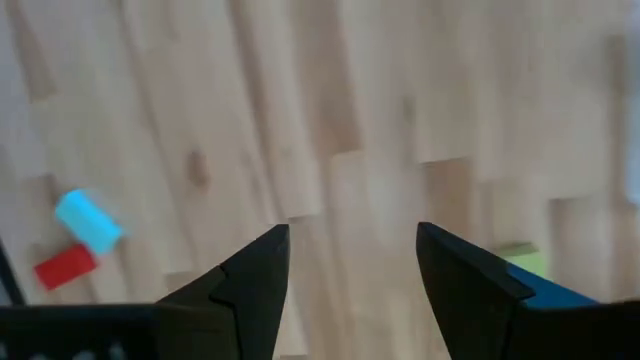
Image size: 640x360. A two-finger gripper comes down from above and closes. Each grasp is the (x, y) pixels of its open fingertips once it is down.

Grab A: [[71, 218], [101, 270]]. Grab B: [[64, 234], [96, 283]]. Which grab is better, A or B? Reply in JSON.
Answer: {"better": "B", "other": "slips"}

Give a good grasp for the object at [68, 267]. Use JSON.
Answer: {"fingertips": [[55, 243], [82, 285]]}

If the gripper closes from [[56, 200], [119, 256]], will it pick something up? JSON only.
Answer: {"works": true}

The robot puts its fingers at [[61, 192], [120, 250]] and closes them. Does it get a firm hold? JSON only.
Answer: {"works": true}

